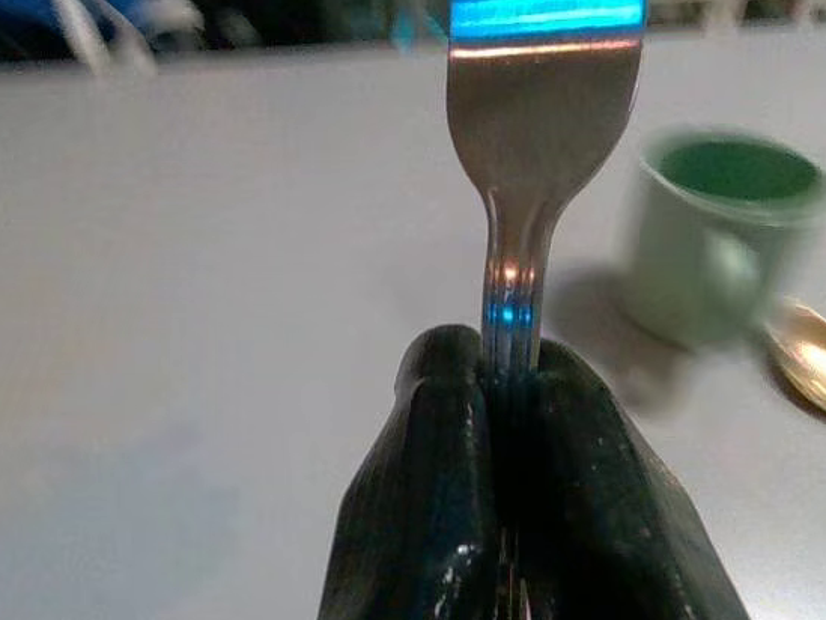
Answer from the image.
The breadth of the mug @ (715,237) is about 6.7 centimetres.
Measured end to end, the mug @ (715,237) is approximately 10.6 centimetres.
Of the metal fork @ (545,26) and the mug @ (715,237), the camera is farther from the mug.
The distance from the camera to the spoon @ (816,357) comes out to 26.9 centimetres.
